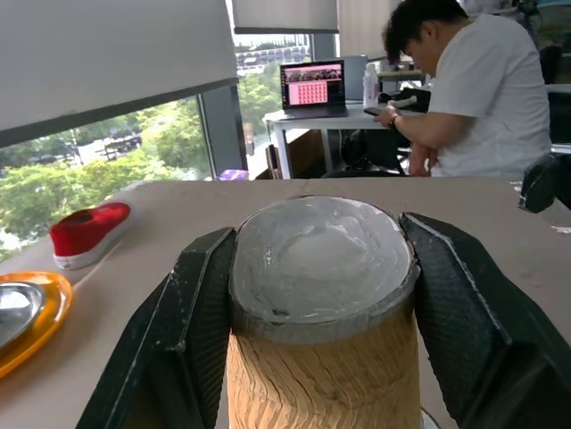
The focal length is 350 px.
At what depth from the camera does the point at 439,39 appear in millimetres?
1006

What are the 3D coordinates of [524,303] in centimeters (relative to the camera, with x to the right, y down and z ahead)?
(4.2, 1.5, 6.1)

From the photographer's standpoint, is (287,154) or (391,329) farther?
(287,154)

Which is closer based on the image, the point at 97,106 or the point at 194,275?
the point at 194,275

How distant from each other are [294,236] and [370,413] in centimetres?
5.1

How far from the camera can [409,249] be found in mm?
92

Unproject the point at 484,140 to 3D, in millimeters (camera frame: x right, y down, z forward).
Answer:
(552, -209, 972)

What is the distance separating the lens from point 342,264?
0.093 metres

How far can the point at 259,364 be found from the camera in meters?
0.085

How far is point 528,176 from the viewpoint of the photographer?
0.722 feet

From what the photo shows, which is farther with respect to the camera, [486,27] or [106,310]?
[486,27]

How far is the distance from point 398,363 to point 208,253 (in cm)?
5.4

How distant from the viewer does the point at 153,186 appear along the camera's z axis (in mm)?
717

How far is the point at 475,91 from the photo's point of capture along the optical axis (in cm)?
93.0

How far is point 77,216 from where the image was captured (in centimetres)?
48.1

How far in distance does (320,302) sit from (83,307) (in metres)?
0.388

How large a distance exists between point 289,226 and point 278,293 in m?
0.030

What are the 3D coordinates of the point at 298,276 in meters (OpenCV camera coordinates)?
(0.003, 0.016, 0.091)

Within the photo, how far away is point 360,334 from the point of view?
0.078m

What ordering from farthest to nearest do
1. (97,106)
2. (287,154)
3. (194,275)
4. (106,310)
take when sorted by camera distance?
(287,154) > (97,106) > (106,310) > (194,275)

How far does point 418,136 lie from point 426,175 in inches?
5.07

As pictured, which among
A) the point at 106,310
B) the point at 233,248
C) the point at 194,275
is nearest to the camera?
the point at 194,275

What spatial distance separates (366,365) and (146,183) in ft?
2.388
